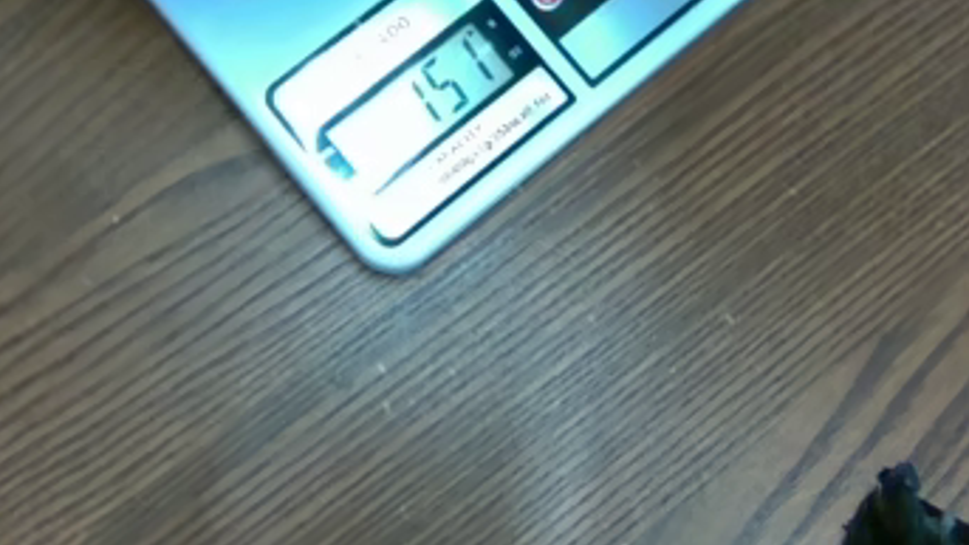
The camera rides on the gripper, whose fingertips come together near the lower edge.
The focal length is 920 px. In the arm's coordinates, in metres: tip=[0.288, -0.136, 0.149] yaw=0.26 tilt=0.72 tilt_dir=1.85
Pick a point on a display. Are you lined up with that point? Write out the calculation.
Display: pixel (461, 74)
Where the gripper would land, going straight down: (424, 485)
Error right in the image: about 0.008 m
Error up in the image: about 0.110 m
Image right, in the arm's axes = (cos(yaw), sin(yaw)) = (cos(0.26), sin(0.26)) = (0.966, 0.257)
Image up, in the arm's axes = (-sin(yaw), cos(yaw)) = (-0.257, 0.966)
Move = error right * image right + error up * image up = 0.008 * (0.966, 0.257) + 0.110 * (-0.257, 0.966) = (-0.021, 0.108) m
Target = tip + move = (0.288, -0.136) + (-0.021, 0.108) = (0.267, -0.028) m
Length of the move = sqrt((-0.021)^2 + 0.108^2) = 0.110 m
Lined up (within 0.02 m)? 0.110 >= 0.02, so no
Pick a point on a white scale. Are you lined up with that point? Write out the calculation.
White scale: pixel (425, 18)
Where the gripper would land, going straight down: (424, 485)
Error right in the image: about -0.002 m
Error up in the image: about 0.126 m
Image right, in the arm's axes = (cos(yaw), sin(yaw)) = (cos(0.26), sin(0.26)) = (0.966, 0.257)
Image up, in the arm's axes = (-sin(yaw), cos(yaw)) = (-0.257, 0.966)
Move = error right * image right + error up * image up = -0.002 * (0.966, 0.257) + 0.126 * (-0.257, 0.966) = (-0.034, 0.121) m
Target = tip + move = (0.288, -0.136) + (-0.034, 0.121) = (0.254, -0.015) m
Length of the move = sqrt((-0.034)^2 + 0.121^2) = 0.126 m
Lined up (within 0.02 m)? 0.126 >= 0.02, so no
